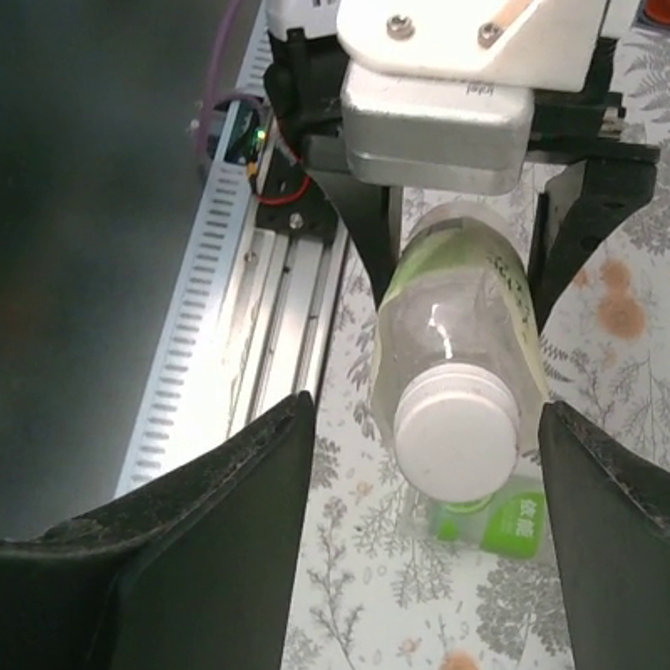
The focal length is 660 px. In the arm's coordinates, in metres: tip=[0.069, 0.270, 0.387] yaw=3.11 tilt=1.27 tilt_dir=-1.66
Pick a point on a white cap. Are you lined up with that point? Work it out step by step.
White cap: pixel (458, 431)
Spot straight below the gripper: (425, 413)
Offset right in the picture ≈ 0.007 m
Offset up in the picture ≈ -0.004 m
Picture right, in the arm's axes = (cos(yaw), sin(yaw)) = (cos(3.11), sin(3.11)) = (-1.000, 0.032)
Picture up, in the arm's axes = (-sin(yaw), cos(yaw)) = (-0.032, -1.000)
Move = offset right * picture right + offset up * picture up = 0.007 * (-1.000, 0.032) + (-0.004) * (-0.032, -1.000) = (-0.007, 0.004) m
Target = tip + move = (0.069, 0.270) + (-0.007, 0.004) = (0.062, 0.274) m
Length of the move = sqrt((-0.007)^2 + 0.004^2) = 0.008 m
Lined up (within 0.02 m)? 0.008 < 0.02, so yes
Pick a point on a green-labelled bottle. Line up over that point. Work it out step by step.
Green-labelled bottle: pixel (494, 521)
Spot straight below the gripper: (425, 413)
Offset right in the picture ≈ 0.107 m
Offset up in the picture ≈ 0.014 m, after correcting for the viewing angle (in raw pixels, the point is below the landing spot)
Picture right, in the arm's axes = (cos(yaw), sin(yaw)) = (cos(3.11), sin(3.11)) = (-1.000, 0.032)
Picture up, in the arm's axes = (-sin(yaw), cos(yaw)) = (-0.032, -1.000)
Move = offset right * picture right + offset up * picture up = 0.107 * (-1.000, 0.032) + 0.014 * (-0.032, -1.000) = (-0.107, -0.011) m
Target = tip + move = (0.069, 0.270) + (-0.107, -0.011) = (-0.038, 0.259) m
Length of the move = sqrt((-0.107)^2 + (-0.011)^2) = 0.108 m
Lined up to begin with (within 0.02 m)? 0.108 >= 0.02, so no
